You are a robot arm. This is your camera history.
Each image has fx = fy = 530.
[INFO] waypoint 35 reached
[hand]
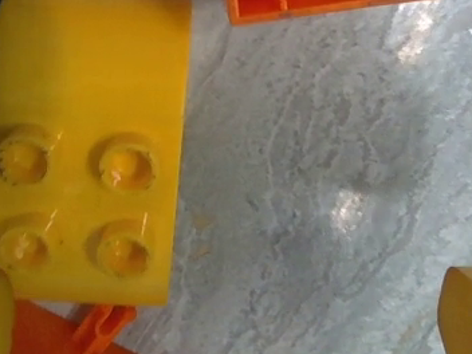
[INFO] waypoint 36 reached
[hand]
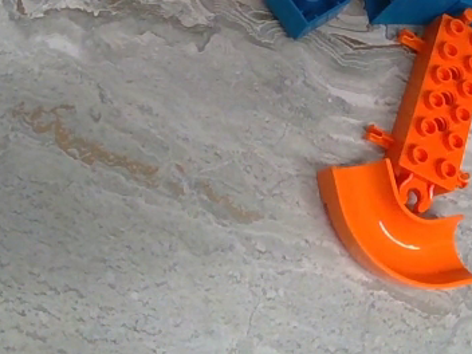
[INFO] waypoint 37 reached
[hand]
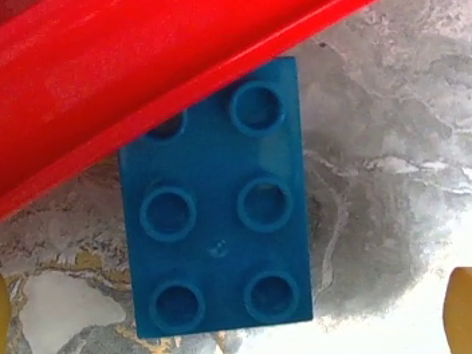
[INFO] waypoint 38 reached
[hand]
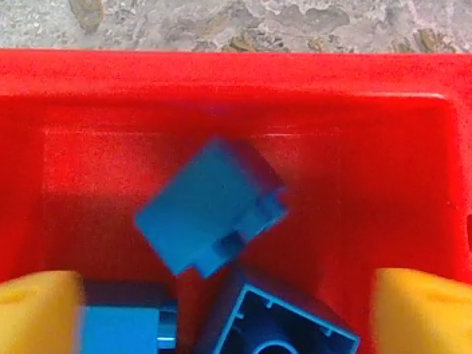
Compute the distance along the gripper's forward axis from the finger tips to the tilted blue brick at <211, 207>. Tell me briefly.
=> Estimated 45 mm.
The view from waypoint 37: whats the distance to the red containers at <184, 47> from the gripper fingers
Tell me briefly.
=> Close to 51 mm.
